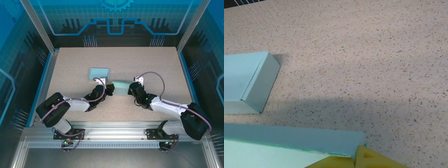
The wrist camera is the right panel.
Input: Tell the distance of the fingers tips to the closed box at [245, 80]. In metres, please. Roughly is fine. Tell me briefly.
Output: approx 0.24 meters
